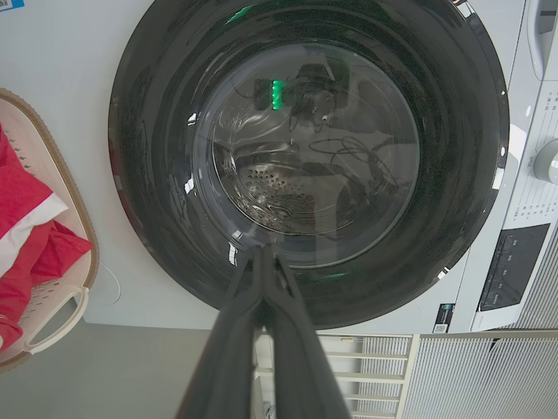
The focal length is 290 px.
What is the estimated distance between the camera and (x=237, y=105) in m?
0.358

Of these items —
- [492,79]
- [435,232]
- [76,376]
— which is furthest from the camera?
[76,376]

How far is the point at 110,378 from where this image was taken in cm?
63.5

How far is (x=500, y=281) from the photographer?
427mm

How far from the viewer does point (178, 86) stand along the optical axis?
1.032 feet

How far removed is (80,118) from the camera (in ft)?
1.182

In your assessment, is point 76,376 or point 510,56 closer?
point 510,56

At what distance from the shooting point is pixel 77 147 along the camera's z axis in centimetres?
37.9

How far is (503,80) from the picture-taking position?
0.894 feet

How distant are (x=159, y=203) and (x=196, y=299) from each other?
195 millimetres

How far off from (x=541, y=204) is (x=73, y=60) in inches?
24.09

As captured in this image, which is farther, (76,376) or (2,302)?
(76,376)

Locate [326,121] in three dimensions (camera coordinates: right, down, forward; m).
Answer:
(0.059, -0.110, 0.359)

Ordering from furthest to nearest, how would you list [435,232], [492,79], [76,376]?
[76,376]
[435,232]
[492,79]

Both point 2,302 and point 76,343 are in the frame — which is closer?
point 2,302

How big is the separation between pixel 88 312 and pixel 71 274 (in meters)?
0.166

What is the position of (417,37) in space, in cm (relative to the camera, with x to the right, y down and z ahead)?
(13.8, -17.1, 27.9)

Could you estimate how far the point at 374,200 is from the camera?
0.383 meters

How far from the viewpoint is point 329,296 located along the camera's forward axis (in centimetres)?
41.3

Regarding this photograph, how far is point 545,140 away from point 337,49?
0.264 m

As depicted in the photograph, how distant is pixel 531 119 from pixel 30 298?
0.637 metres

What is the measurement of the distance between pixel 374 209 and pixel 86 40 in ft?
1.347

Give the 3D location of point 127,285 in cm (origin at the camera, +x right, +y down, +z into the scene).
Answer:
(-25.9, 13.0, 48.4)
